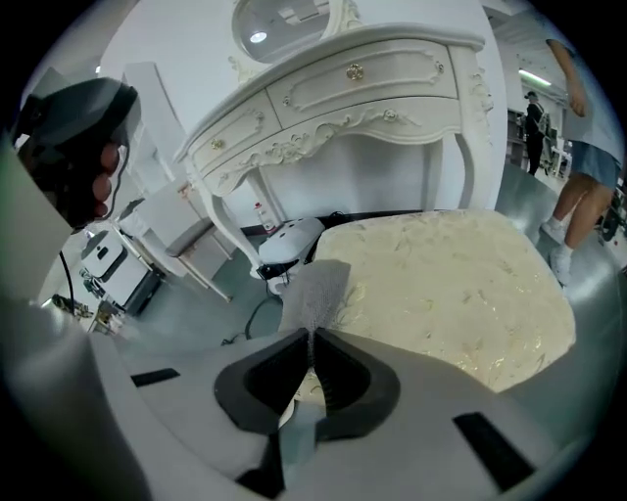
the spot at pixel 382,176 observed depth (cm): 67.4
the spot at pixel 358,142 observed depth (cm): 59.7
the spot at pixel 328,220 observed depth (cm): 95.0
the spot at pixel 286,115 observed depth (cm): 27.0
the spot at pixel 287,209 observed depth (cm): 101.9
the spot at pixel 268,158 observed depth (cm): 35.2
